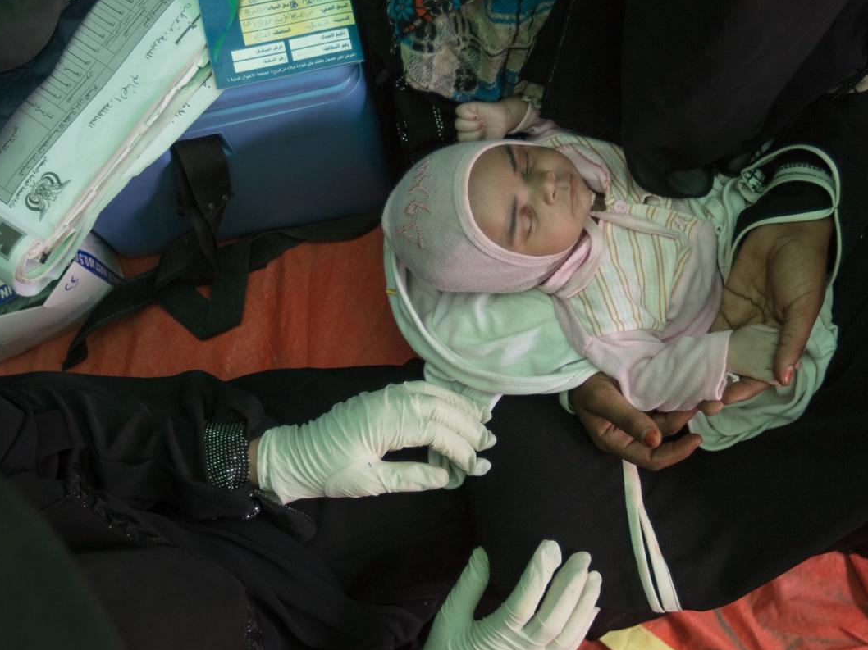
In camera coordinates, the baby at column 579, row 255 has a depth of 0.773 meters.
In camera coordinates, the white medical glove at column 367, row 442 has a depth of 0.688 meters.
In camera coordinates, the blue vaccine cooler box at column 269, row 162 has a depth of 0.838 meters.
